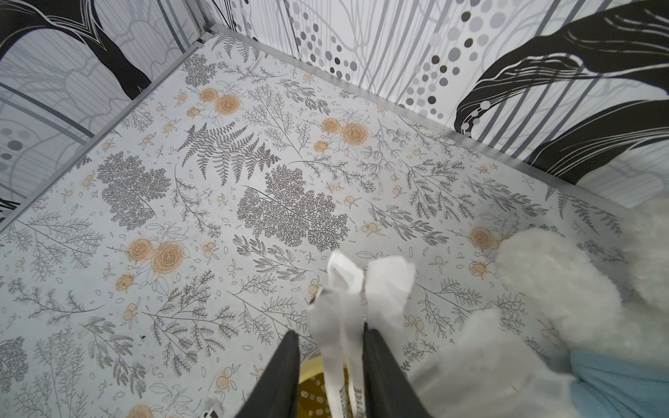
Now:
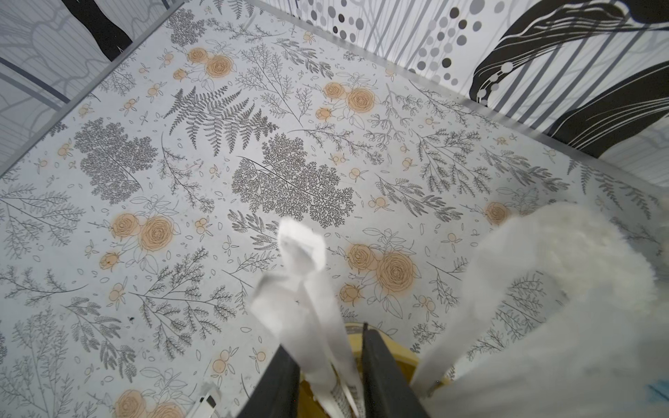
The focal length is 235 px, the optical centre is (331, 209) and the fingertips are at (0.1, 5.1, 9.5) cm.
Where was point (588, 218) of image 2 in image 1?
[556, 244]
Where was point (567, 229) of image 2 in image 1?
[537, 254]
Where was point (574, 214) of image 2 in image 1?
[543, 241]
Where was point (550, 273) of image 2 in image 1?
[528, 294]
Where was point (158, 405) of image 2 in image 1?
out of view
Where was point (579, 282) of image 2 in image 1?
[554, 303]
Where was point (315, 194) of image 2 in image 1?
[313, 220]
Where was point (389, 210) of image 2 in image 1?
[380, 235]
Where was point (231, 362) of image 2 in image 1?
[233, 378]
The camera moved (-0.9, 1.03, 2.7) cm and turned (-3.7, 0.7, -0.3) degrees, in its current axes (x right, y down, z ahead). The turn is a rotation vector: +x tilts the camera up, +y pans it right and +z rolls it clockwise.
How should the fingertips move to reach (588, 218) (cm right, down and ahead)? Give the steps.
Match in image 1: (556, 244)
Lens distortion: small
Without the rotation = (556, 244) rotated by (3.7, -0.7, 0.3) degrees = (549, 229)
Shift in x = 549 - 588 = -39 px
Pixels from centre = 549 - 331 = 218 px
Depth = (focal length * move right - pixels from centre * move ahead) / shift = (235 * (-0.9) - 218 * 2.7) / (-39) = (-211.5 - 588.6) / (-39) = -800.1 / (-39) = 20.5 cm
Right of the camera ≈ 22.6 cm
Down from the camera ≈ 0.8 cm
Offset = (right, down, depth) - fingertips = (22.6, 0.8, 20.5) - (0.1, 5.1, 9.5) = (22.5, -4.3, 11.0) cm
Between the fingers? no
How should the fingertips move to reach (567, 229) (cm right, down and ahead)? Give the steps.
Match in image 1: (537, 254)
Lens distortion: small
Without the rotation = (537, 254) rotated by (3.7, -0.7, 0.3) degrees = (530, 239)
Shift in x = 530 - 567 = -37 px
Pixels from centre = 530 - 331 = 199 px
Depth = (focal length * move right - pixels from centre * move ahead) / shift = (235 * (-0.9) - 199 * 2.7) / (-37) = (-211.5 - 537.3) / (-37) = -748.8 / (-37) = 20.2 cm
Right of the camera ≈ 20.4 cm
Down from the camera ≈ 1.6 cm
Offset = (right, down, depth) - fingertips = (20.4, 1.6, 20.2) - (0.1, 5.1, 9.5) = (20.3, -3.5, 10.7) cm
Between the fingers? no
